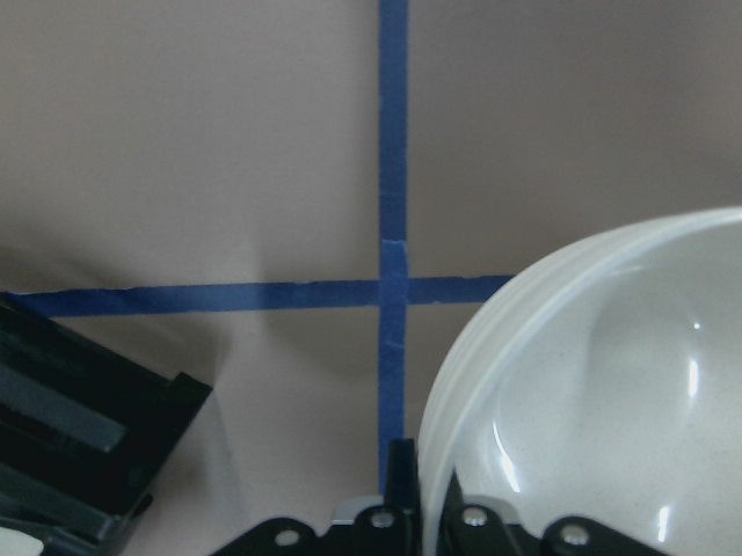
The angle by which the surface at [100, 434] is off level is 33°.
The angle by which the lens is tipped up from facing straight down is 10°.
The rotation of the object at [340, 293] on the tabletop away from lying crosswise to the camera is 1°.
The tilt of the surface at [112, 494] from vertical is 4°.
